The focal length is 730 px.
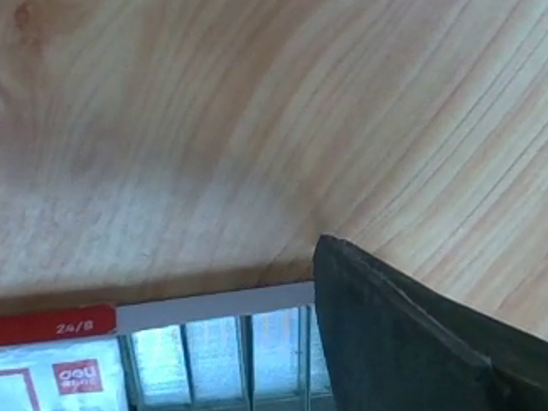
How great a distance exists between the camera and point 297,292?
163mm

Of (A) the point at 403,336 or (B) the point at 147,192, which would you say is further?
(B) the point at 147,192

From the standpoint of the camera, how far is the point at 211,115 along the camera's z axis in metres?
0.140

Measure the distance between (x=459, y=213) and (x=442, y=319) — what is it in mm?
63

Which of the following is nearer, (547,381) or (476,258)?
(547,381)

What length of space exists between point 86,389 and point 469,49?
0.347 ft

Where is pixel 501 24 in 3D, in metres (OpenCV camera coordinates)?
(0.040, -0.033, 0.141)

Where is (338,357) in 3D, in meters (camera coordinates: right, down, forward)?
(0.011, 0.028, 0.140)

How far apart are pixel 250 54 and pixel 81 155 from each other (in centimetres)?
3.8

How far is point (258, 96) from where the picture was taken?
139 mm

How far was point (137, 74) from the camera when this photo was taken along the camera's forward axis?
0.132 metres

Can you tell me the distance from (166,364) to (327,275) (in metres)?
0.046

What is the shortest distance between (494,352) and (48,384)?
10.0 cm

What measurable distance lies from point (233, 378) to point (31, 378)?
0.156 feet

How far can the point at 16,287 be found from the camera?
15.3 cm

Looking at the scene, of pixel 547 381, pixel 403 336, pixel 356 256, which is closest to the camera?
pixel 547 381

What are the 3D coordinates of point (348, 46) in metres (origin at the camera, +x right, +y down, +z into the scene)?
(0.013, -0.029, 0.137)

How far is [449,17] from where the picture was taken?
138mm

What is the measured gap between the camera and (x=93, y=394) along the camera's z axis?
16.0 centimetres

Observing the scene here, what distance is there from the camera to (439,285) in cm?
17.5

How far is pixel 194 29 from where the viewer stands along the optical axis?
0.424 feet

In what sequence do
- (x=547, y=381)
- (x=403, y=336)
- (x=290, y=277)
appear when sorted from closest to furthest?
(x=547, y=381) → (x=403, y=336) → (x=290, y=277)
